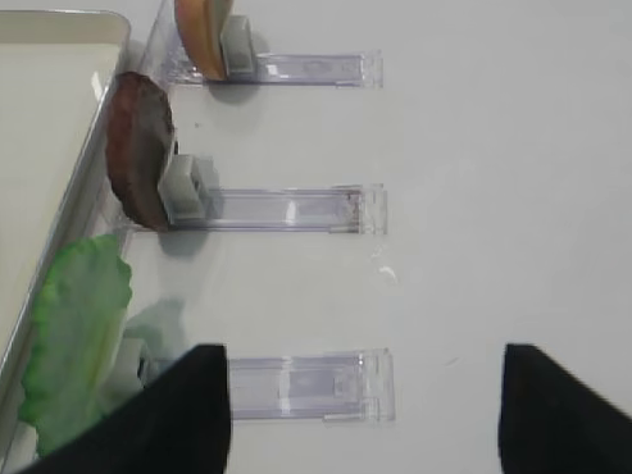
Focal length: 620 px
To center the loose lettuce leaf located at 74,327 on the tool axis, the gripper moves 124 mm to the left and 60 mm down.
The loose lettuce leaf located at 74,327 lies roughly 194 mm from the fingertips.
